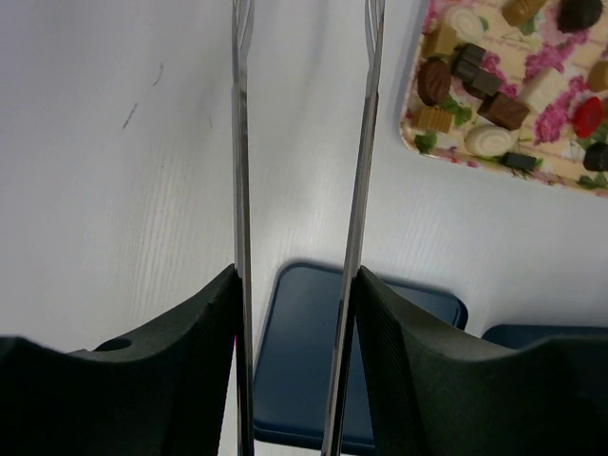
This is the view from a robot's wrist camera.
Q: which is nearer, the spot at pixel <260, 401> or the chocolate at <502, 109>
Tell me briefly.
A: the chocolate at <502, 109>
Q: which is nearer, the spot at pixel <540, 272> or the spot at pixel <445, 95>
Tell me briefly.
A: the spot at pixel <445, 95>
Q: Not the pixel distance, the real one: how far is the spot at pixel <98, 150> from the chocolate at <502, 109>? Tell me briefly.
A: Looks like 13.1 inches.
Q: For this image, determine the depth of the spot at pixel <399, 135>. Tell me briefly.
A: Depth: 12.5 inches.
Q: dist the spot at pixel <399, 135> to the spot at pixel <260, 401>? Tell me briefly.
A: The distance is about 11.1 inches.
Q: If I'm looking through this camera, how far away is the spot at pixel <528, 126>? Tell me briefly.
A: 12.7 inches, roughly.
